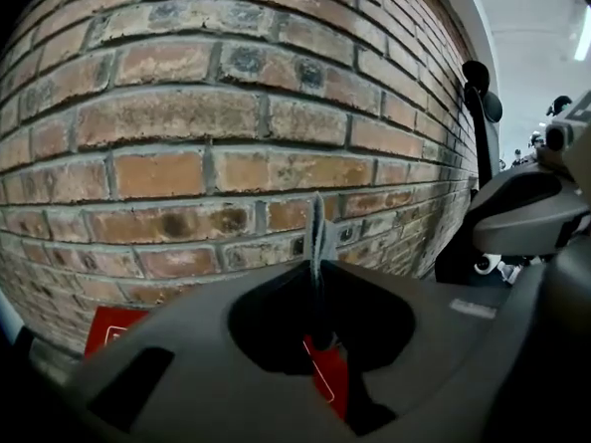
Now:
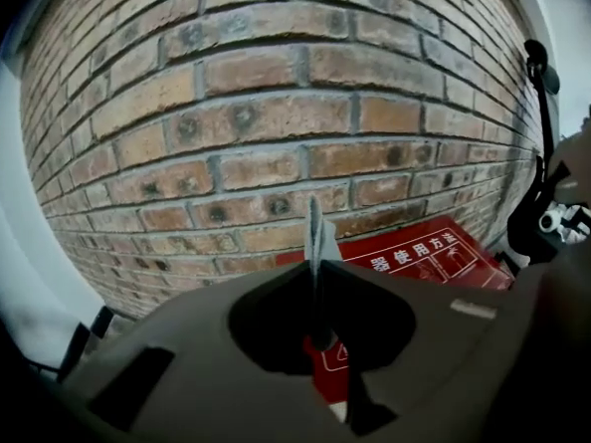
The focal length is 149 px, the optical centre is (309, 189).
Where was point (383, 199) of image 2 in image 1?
[184, 272]
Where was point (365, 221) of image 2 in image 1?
[173, 292]
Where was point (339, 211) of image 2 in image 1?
[137, 278]
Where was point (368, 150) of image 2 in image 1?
[135, 219]
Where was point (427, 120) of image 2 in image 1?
[222, 174]
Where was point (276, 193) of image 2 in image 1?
[82, 250]
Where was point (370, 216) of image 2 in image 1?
[177, 288]
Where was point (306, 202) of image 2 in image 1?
[104, 263]
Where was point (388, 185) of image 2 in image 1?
[182, 258]
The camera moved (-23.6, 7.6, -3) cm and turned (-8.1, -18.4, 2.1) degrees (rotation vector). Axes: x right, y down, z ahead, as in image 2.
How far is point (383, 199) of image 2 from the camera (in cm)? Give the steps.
Same point in image 1: (184, 272)
Lens distortion: too large to triangulate
Estimated depth ≈ 24.3 cm
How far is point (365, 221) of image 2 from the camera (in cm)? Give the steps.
Same point in image 1: (173, 292)
Lens distortion: too large to triangulate
Estimated depth ≈ 25.5 cm
